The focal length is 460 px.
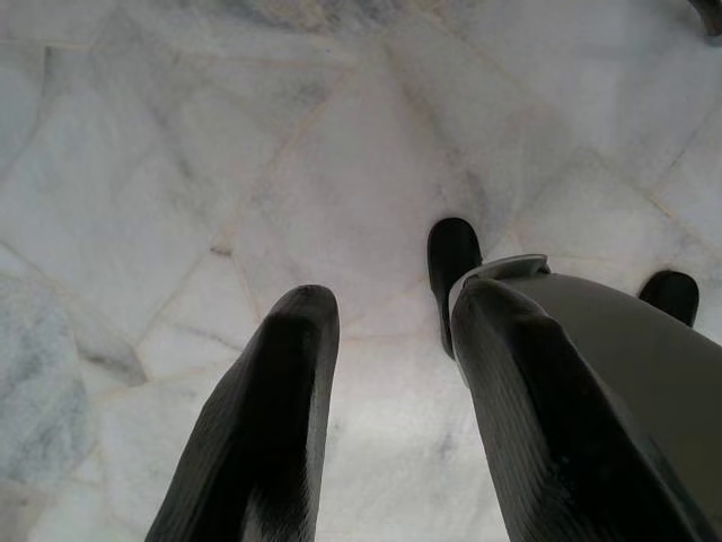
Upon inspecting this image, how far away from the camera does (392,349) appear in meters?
0.662

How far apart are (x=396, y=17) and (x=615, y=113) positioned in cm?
32.3

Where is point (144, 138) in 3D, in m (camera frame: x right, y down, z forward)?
(-0.322, -0.194, 0.670)

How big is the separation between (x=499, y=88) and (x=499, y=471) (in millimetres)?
631

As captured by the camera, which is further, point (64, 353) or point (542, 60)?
point (64, 353)

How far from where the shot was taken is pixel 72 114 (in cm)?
67.7

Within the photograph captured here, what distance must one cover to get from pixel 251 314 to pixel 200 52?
383mm

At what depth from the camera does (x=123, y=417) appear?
2.346ft

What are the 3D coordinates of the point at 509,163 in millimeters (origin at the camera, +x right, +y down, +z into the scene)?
(198, -147, 628)

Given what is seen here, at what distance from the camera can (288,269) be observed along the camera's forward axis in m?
0.667

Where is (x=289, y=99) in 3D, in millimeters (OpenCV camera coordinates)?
(-106, -241, 646)

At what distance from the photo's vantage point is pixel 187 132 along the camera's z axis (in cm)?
66.3

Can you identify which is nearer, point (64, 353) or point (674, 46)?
point (674, 46)

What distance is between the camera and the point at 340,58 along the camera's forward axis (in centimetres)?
63.5

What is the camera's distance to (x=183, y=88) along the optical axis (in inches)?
25.91

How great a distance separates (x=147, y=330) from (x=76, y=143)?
0.298 m

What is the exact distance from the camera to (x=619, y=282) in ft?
2.059

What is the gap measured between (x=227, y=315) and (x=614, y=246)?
21.94 inches

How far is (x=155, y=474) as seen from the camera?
0.719 meters

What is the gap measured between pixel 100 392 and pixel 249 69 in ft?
1.778
